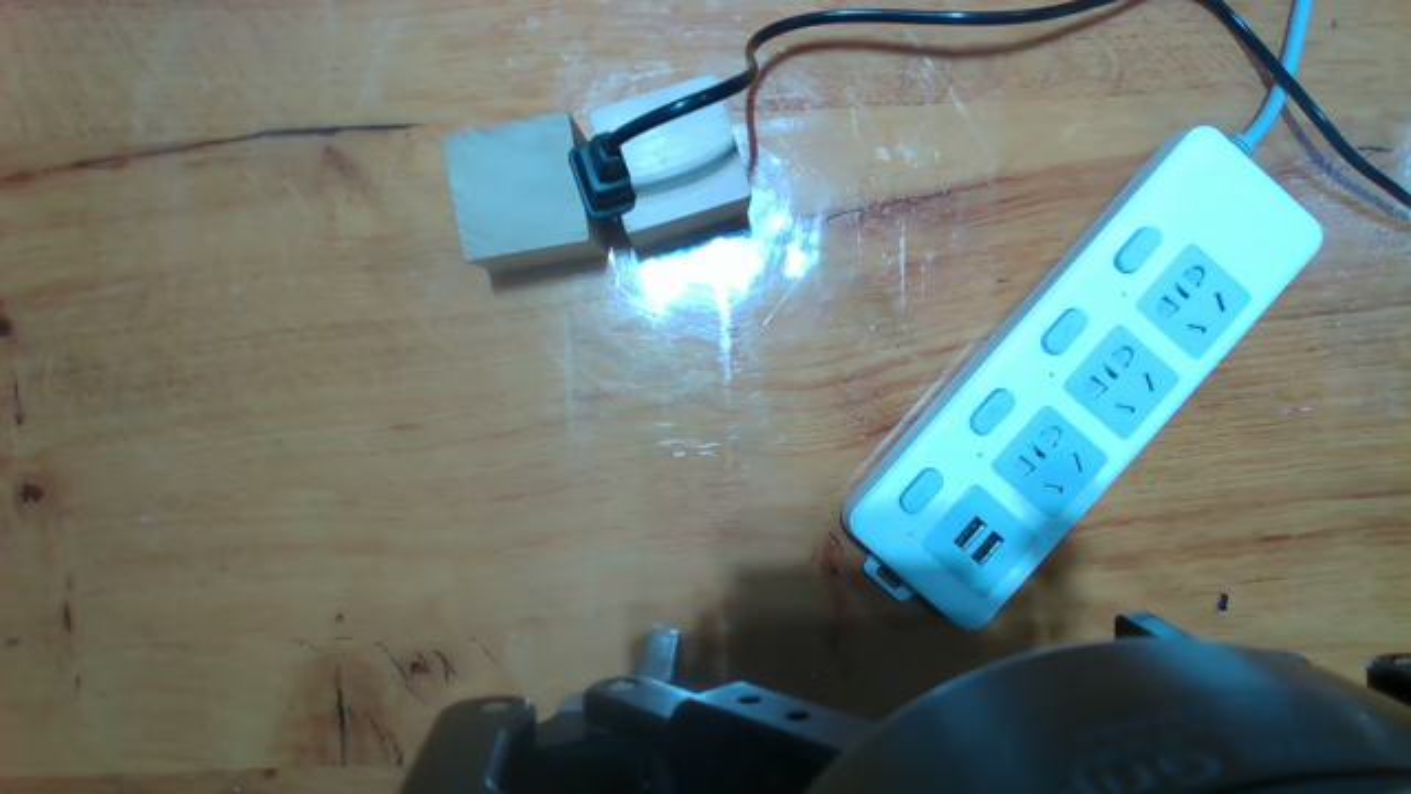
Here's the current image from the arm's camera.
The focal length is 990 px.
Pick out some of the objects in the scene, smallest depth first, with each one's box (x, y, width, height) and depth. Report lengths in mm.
- black power plug: [569, 132, 68, 89]; 361 mm
- white power strip: [842, 128, 481, 501]; 397 mm

